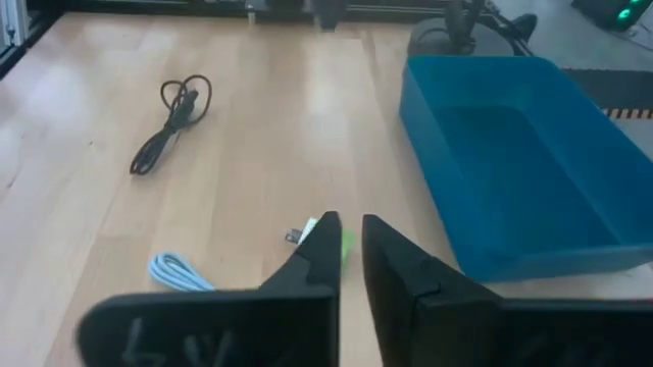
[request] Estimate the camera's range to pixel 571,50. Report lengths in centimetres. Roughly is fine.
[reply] About 242 centimetres.
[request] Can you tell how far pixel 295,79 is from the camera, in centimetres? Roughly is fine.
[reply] About 45 centimetres.
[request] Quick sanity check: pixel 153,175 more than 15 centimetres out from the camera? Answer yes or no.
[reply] Yes.
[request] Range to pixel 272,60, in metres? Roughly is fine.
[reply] About 0.47 metres.
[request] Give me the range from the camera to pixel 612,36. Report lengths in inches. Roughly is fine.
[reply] About 103 inches.
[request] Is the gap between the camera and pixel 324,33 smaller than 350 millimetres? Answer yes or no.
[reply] No.
